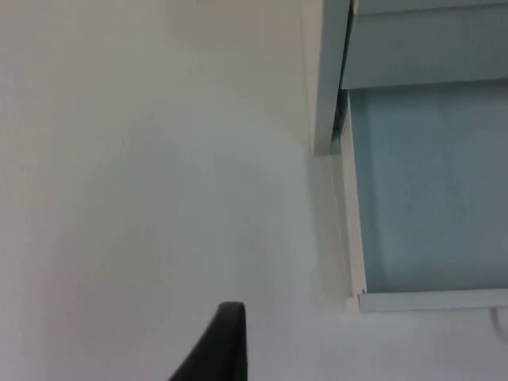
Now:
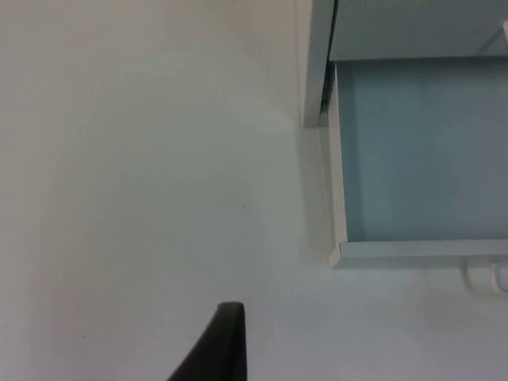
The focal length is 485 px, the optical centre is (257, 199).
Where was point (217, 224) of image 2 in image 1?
[222, 263]
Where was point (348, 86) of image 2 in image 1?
[362, 111]
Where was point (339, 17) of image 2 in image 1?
[352, 44]
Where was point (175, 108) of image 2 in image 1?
[177, 136]
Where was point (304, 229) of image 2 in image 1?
[317, 268]
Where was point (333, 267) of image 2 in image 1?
[351, 314]
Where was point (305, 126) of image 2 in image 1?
[316, 154]
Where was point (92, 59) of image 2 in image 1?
[88, 85]
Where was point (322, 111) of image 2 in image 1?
[334, 138]
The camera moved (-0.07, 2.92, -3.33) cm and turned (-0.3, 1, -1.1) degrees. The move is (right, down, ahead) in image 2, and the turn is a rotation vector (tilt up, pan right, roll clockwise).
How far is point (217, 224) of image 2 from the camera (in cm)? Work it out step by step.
Same point in image 1: (222, 263)
Lens distortion: small
With the camera's turn undone = (222, 263) rotated by (0.3, -1, 1.1) degrees = (212, 260)
Shift in y = 260 - 224 = 36 px
Pixels from centre = 260 - 199 = 61 px
Depth = (focal length * move down - pixels from centre * move ahead) / shift = (485 * 2.92 - 61 * (-3.33)) / 36 = (1416.2 - (-203.13)) / 36 = 1619.33 / 36 = 45.0 cm
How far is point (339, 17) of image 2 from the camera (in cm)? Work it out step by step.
Same point in image 1: (352, 44)
Lens distortion: small
With the camera's turn undone = (352, 44) rotated by (0.3, -1, 1.1) degrees = (346, 43)
Shift in y = 43 - 17 = 26 px
Pixels from centre = 43 - 199 = -156 px
Depth = (focal length * move down - pixels from centre * move ahead) / shift = (485 * 2.92 - (-156) * (-3.33)) / 26 = (1416.2 - 519.48) / 26 = 896.72 / 26 = 34.5 cm
